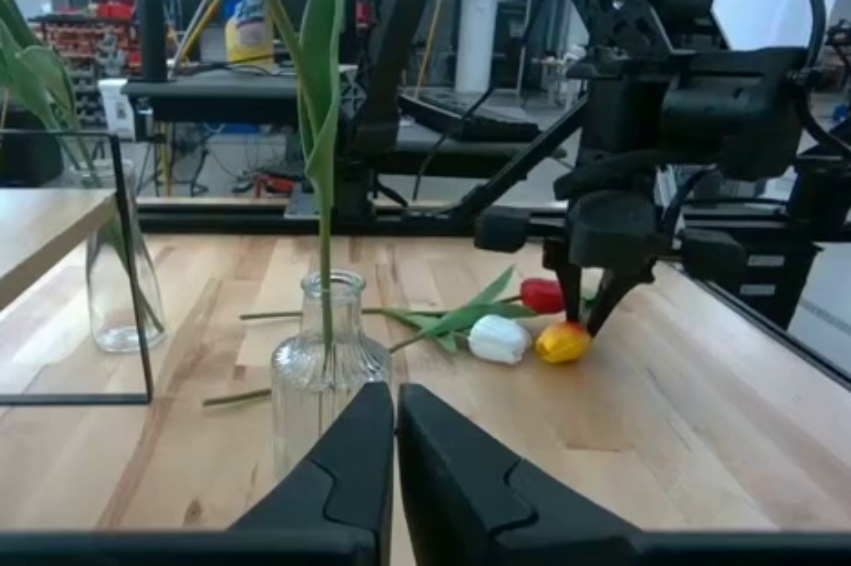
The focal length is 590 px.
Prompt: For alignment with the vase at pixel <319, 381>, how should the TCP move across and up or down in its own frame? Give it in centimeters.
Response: Go 2 centimeters to the left and 6 centimeters down.

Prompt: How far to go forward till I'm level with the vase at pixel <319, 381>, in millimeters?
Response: Close to 135 millimeters.

